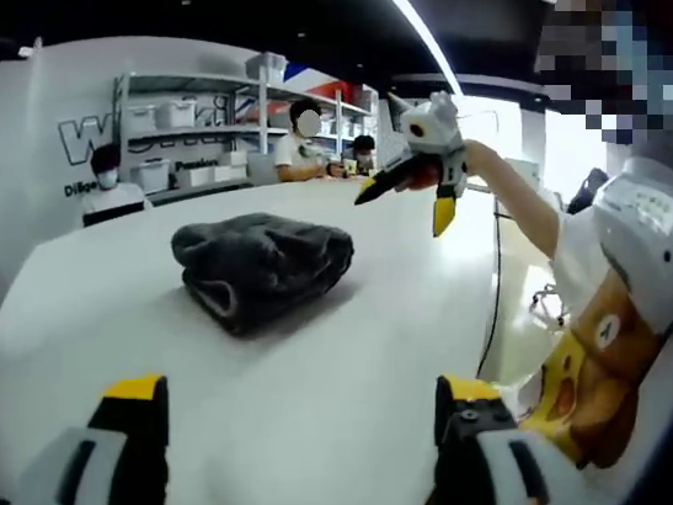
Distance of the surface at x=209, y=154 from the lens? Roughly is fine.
Looks like 2536 mm.
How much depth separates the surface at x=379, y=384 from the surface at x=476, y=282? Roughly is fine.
169 mm.
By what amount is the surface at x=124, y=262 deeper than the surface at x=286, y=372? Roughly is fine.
The gap is 182 mm.
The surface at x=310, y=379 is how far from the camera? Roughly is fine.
Maybe 185 mm.
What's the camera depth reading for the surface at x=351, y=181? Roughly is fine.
1687 mm from the camera.
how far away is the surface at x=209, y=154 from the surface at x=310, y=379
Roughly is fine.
~2995 mm
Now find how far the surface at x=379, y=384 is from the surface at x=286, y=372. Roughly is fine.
My estimate is 75 mm.
